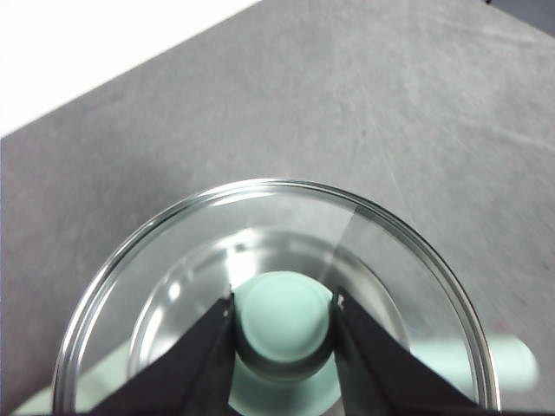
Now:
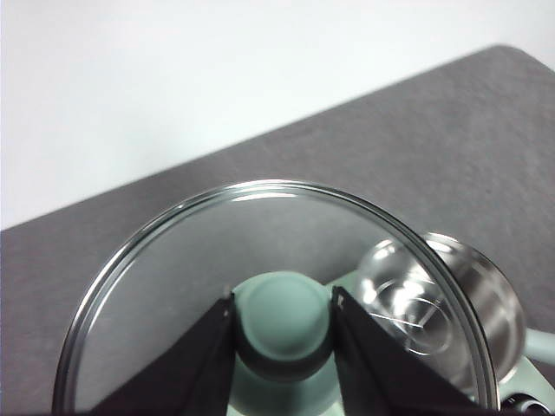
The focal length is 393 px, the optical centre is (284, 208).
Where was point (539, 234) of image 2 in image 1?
[431, 175]
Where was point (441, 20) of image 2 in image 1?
out of view
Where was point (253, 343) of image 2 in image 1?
moved
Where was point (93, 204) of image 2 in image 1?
out of view
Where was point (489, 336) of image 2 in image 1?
hidden
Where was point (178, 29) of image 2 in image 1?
out of view
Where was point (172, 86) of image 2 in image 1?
out of view
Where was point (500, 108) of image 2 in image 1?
[367, 26]
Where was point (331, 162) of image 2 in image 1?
[157, 134]
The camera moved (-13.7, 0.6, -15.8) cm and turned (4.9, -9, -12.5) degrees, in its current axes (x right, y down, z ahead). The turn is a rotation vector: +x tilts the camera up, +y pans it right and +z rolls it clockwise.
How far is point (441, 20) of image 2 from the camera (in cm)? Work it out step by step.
Match in image 1: out of view, so can't triangulate
Depth ≈ 73.2 cm
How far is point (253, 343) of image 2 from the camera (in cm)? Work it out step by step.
Match in image 1: it moved, so can't triangulate
Depth ≈ 10.7 cm
